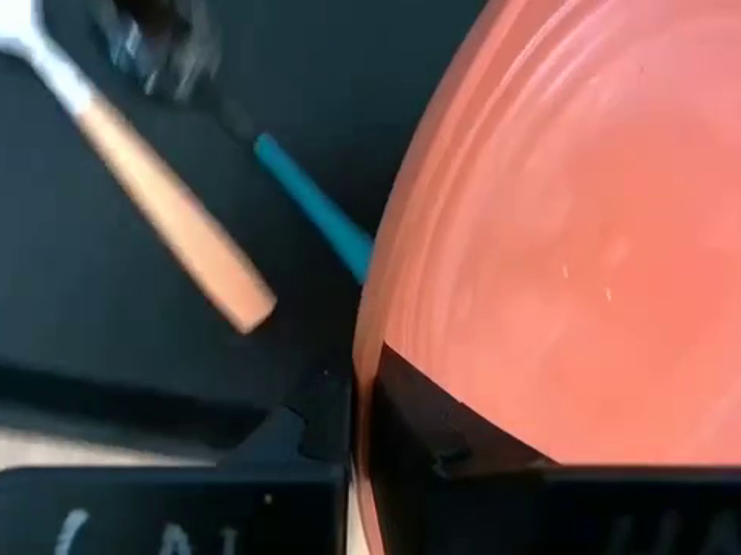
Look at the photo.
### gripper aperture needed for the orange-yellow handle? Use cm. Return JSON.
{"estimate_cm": 2.1}

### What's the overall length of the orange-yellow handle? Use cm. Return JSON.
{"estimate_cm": 11.4}

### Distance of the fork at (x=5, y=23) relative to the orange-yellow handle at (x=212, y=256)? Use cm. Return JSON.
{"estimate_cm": 11.6}

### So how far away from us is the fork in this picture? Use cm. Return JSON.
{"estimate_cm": 18.5}

